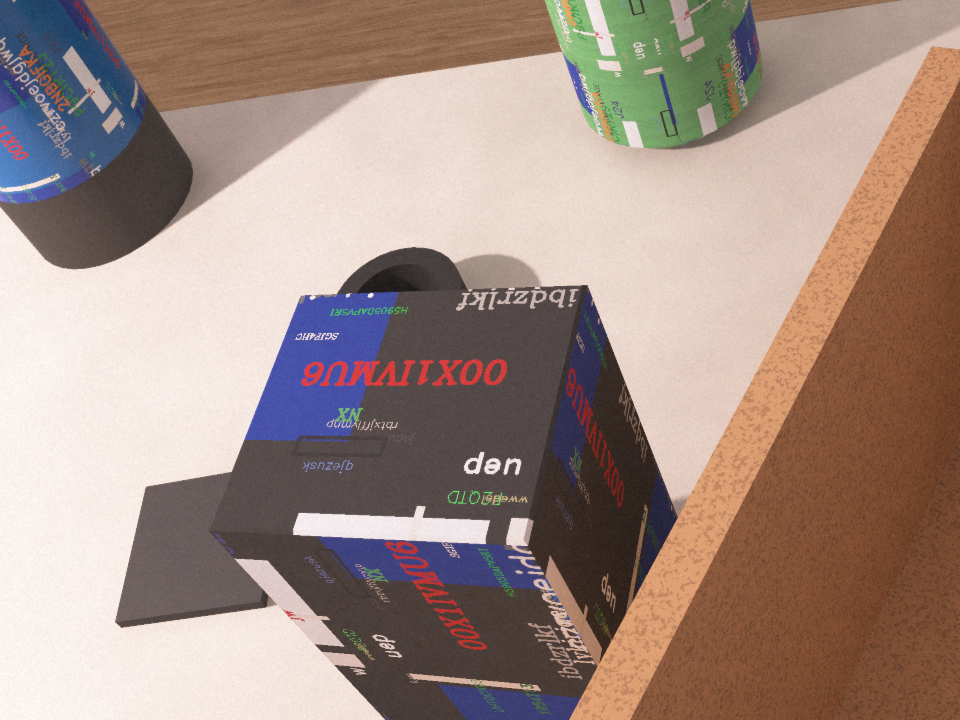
<question>Quick one: depth of the tile at pixel (x=183, y=559)? Measure in inches.</question>
<answer>Judging by eye, the tile at pixel (x=183, y=559) is 16.1 inches from the camera.</answer>
<question>What is the range offset of the spot at (x=480, y=611) behind the spot at (x=638, y=689)? Measure in inches.</question>
<answer>The range offset of the spot at (x=480, y=611) beyond the spot at (x=638, y=689) is 2.1 inches.</answer>
<question>camera distance: the spot at (x=149, y=567) less than the box at pixel (x=450, y=496)?</question>
<answer>no</answer>
<question>How far from the camera would you say the spot at (x=801, y=366) is? Measure in inches.</question>
<answer>The z-distance from the camera to the spot at (x=801, y=366) is 9.3 inches.</answer>
